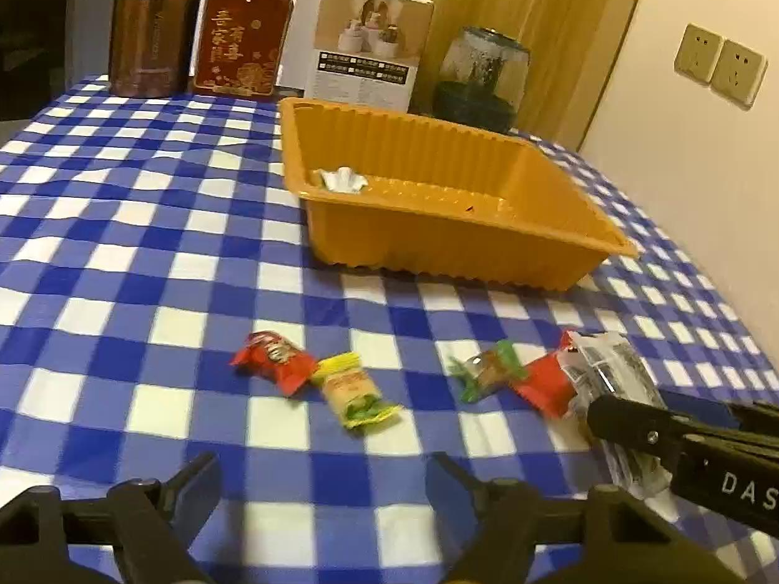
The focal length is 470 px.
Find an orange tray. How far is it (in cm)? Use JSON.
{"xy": [419, 214], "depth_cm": 27.6}
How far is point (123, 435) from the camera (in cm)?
19.1
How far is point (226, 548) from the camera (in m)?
0.167
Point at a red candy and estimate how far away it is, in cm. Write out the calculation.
Pixel: (267, 355)
Edges: (245, 344), (308, 379)
Size in pixels = sqrt((308 - 245)^2 + (379 - 344)^2) = 72 px
Physical size ≈ 3.6 cm
Distance from the camera = focal length * physical size / size in pixels = 470 * 3.6 / 72 = 23.5 cm
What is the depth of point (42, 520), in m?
0.072
